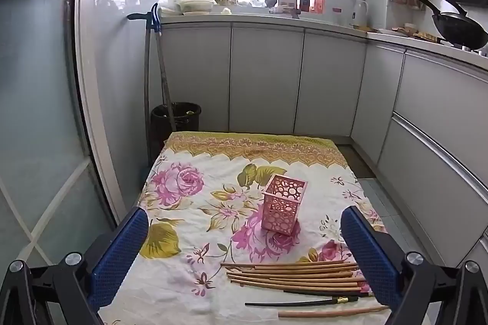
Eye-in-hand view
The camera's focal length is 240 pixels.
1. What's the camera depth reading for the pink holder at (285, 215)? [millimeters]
The z-distance from the camera to the pink holder at (285, 215) is 458mm.
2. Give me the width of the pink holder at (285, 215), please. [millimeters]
The estimated width of the pink holder at (285, 215) is 70mm.
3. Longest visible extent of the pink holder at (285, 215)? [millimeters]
In the real world, the longest dimension of the pink holder at (285, 215) is about 122mm.
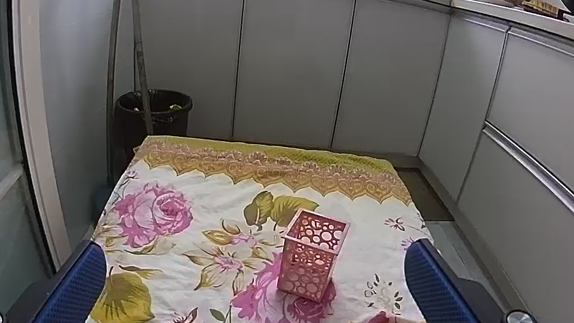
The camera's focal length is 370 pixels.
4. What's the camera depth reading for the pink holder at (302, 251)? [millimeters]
The z-distance from the camera to the pink holder at (302, 251) is 463mm.
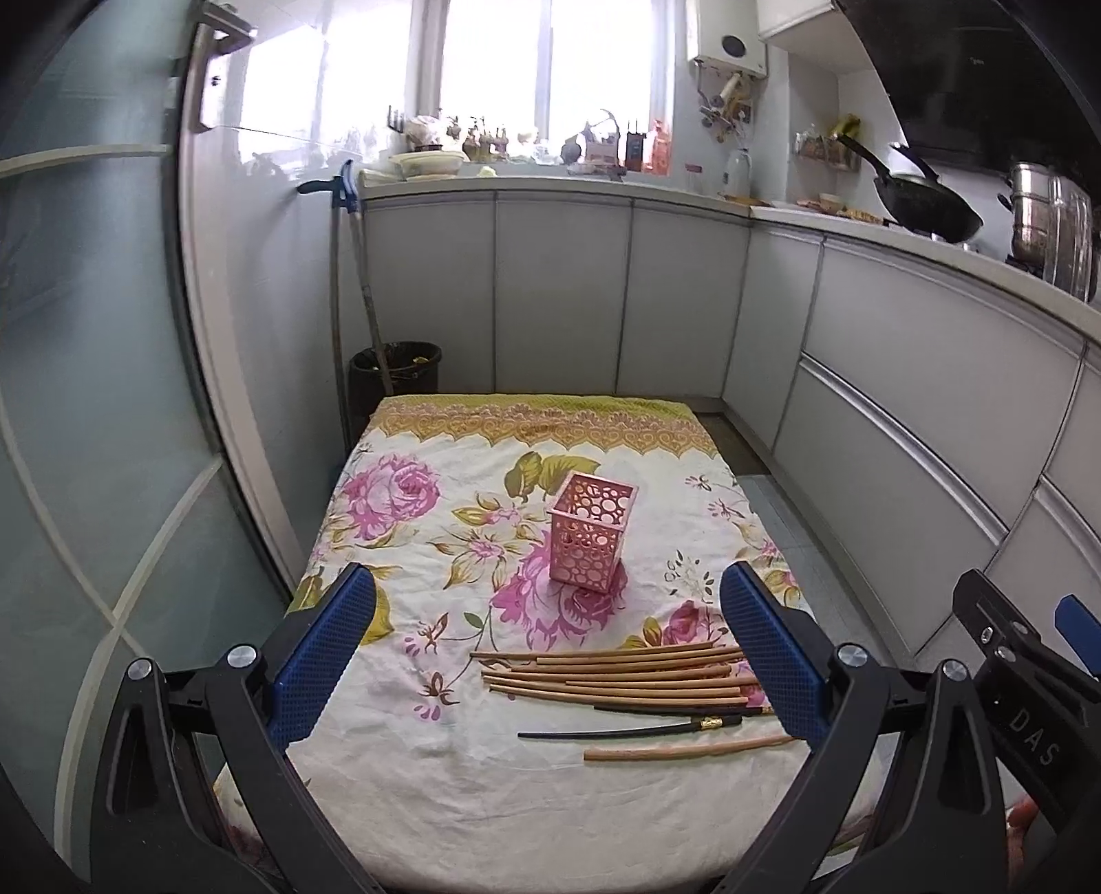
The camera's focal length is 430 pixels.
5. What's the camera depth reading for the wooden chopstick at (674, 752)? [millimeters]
The z-distance from the camera to the wooden chopstick at (674, 752) is 278mm.
